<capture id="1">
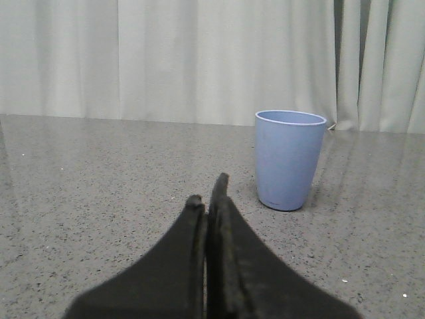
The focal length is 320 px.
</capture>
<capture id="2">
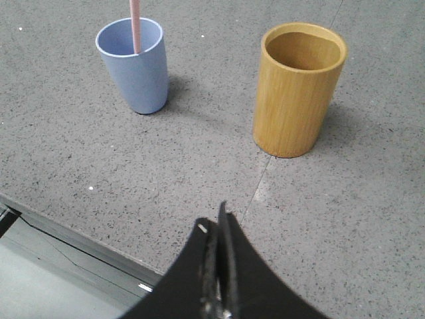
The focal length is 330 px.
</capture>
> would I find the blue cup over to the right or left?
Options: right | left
left
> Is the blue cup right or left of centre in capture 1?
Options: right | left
right
